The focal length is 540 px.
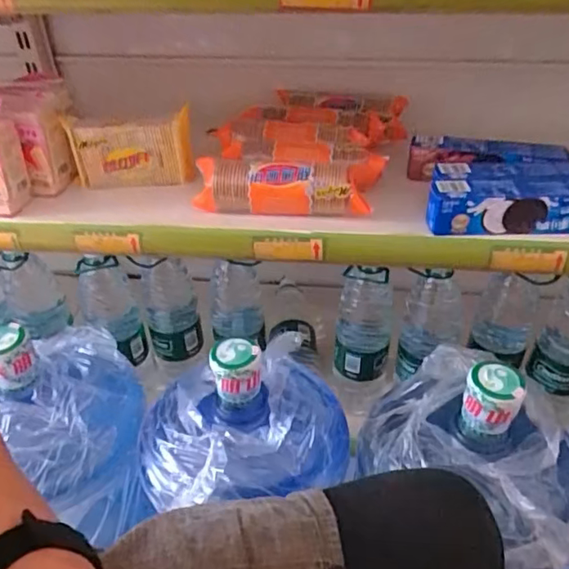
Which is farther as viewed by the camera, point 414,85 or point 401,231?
point 414,85

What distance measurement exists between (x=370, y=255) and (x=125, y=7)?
40.2 centimetres

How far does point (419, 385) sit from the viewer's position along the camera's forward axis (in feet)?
2.23

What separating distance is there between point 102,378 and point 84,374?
2.4cm

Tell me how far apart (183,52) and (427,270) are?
0.51m

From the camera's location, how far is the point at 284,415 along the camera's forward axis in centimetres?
61.0

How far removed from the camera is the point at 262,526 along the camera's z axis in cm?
42.9

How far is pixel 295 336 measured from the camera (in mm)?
733

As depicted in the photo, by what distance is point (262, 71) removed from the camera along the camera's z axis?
0.89 meters

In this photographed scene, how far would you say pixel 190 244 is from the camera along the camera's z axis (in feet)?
2.36

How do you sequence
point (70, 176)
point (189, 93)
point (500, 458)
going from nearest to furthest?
point (500, 458), point (70, 176), point (189, 93)

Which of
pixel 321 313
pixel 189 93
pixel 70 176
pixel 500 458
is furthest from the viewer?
pixel 321 313

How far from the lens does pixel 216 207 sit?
0.73 meters

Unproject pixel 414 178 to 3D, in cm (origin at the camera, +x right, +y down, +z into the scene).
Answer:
(19.4, -15.7, 80.3)

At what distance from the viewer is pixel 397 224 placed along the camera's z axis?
2.355 ft

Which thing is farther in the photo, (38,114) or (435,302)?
(435,302)

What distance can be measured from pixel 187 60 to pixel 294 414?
59.8 centimetres

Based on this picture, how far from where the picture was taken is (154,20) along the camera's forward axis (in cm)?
80.6

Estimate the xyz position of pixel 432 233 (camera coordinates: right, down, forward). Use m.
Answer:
(0.191, -0.066, 0.699)

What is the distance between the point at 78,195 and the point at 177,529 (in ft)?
1.69

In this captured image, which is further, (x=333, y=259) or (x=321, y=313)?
(x=321, y=313)

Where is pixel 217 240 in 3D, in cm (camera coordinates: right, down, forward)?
(-8.8, -5.7, 70.7)

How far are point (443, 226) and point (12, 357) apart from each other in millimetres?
545
